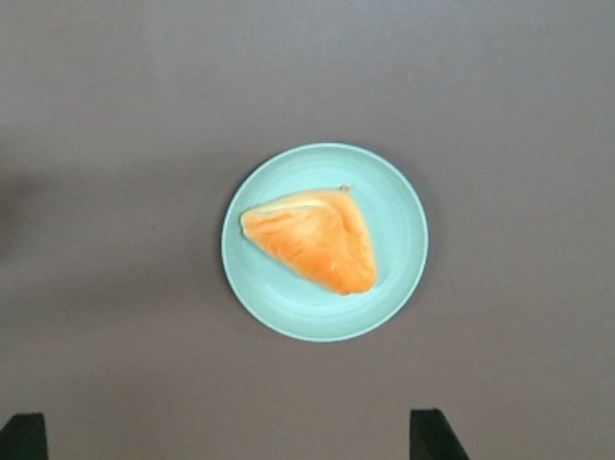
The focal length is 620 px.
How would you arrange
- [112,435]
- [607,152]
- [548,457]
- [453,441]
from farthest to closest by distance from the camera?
[548,457] → [112,435] → [607,152] → [453,441]

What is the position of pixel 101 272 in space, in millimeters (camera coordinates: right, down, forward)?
(-208, 43, 611)

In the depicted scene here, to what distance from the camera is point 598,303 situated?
2.156ft

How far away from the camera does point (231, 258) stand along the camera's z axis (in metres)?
0.598

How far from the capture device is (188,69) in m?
0.567

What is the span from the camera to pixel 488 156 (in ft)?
1.999

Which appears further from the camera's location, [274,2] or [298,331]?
[298,331]

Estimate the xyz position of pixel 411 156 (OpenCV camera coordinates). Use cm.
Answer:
(10.1, -7.2, 60.4)

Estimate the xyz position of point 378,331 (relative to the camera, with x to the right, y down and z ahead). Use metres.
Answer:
(0.072, 0.105, 0.647)

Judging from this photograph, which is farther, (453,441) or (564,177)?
(564,177)

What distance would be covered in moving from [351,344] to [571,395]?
0.246m

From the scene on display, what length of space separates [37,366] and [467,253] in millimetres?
459

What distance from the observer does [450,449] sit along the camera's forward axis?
4.76 inches

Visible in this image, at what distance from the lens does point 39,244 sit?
59.9cm

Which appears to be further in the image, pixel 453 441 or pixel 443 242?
pixel 443 242

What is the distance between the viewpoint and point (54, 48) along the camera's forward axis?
55.3 centimetres

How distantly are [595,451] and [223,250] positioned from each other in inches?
18.37

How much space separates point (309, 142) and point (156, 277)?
20.5 centimetres

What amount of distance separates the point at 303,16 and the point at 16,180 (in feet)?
1.045

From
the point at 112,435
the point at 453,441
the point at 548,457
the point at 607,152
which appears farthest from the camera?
the point at 548,457

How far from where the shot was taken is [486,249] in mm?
633

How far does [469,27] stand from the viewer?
0.577 m

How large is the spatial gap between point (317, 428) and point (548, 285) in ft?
0.934
